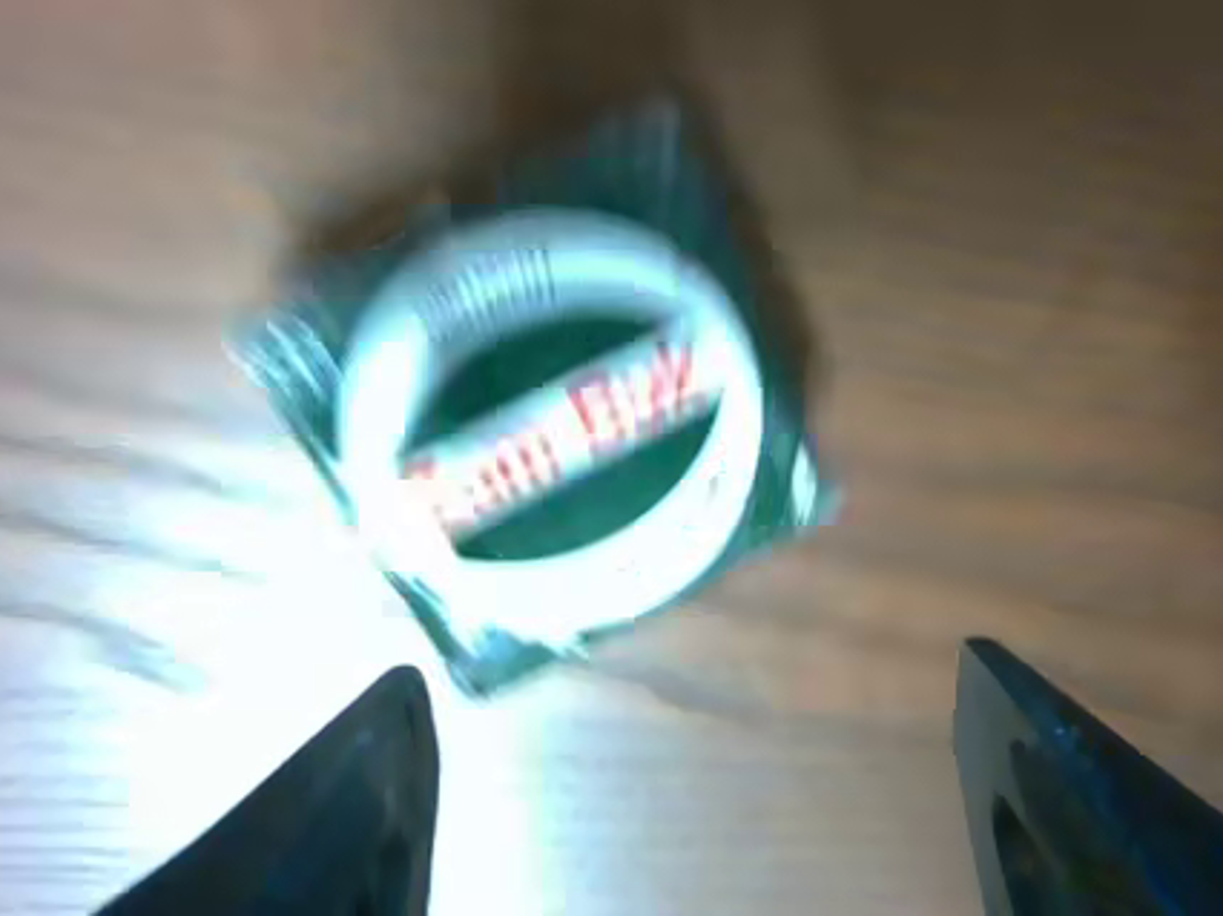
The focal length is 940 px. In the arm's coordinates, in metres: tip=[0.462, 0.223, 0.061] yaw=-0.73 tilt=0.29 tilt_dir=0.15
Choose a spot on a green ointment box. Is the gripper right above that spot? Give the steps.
Green ointment box: pixel (523, 366)
Going straight down, the gripper lands at: (629, 609)
Offset right in the image ~ -0.013 m
Offset up in the image ~ 0.034 m
Image right, in the arm's axes = (cos(yaw), sin(yaw)) = (cos(-0.73), sin(-0.73)) = (0.745, -0.667)
Image up, in the arm's axes = (-sin(yaw), cos(yaw)) = (0.667, 0.745)
Move = offset right * image right + offset up * image up = -0.013 * (0.745, -0.667) + 0.034 * (0.667, 0.745) = (0.013, 0.034) m
Goal = tip + move = (0.462, 0.223) + (0.013, 0.034) = (0.475, 0.257) m
Length of the move = sqrt(0.013**2 + 0.034**2) = 0.036 m
Lined up (within 0.02 m)? 0.036 >= 0.02, so no
